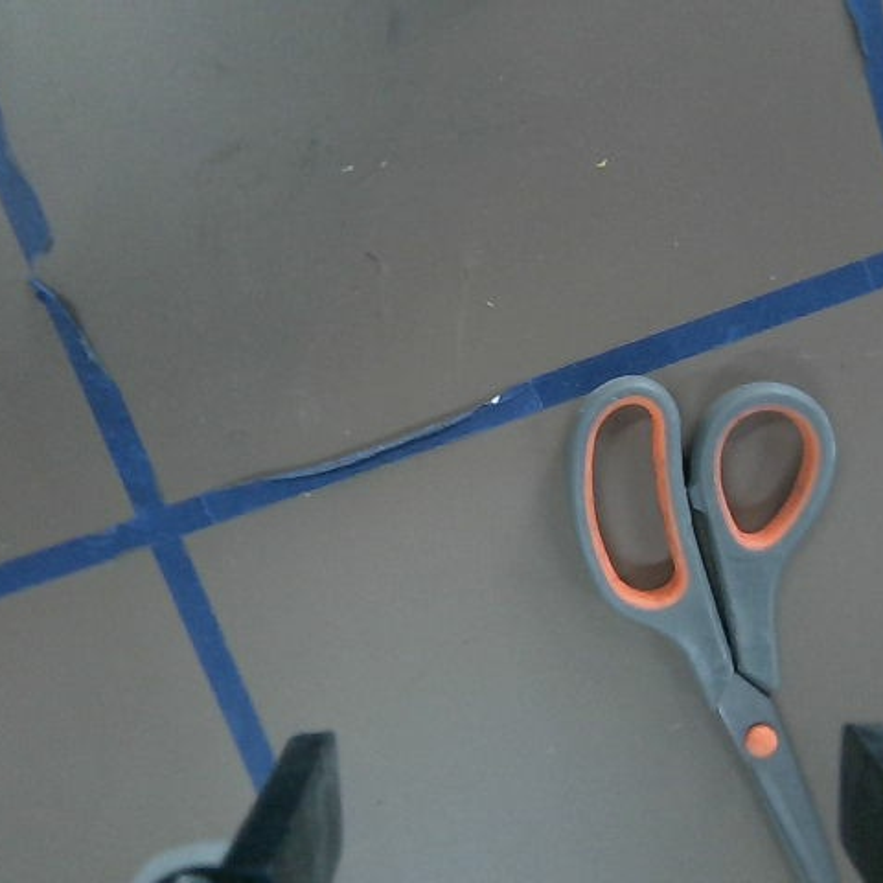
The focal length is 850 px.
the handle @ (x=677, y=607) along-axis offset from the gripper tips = 4.0 in
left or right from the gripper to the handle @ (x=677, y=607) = Right
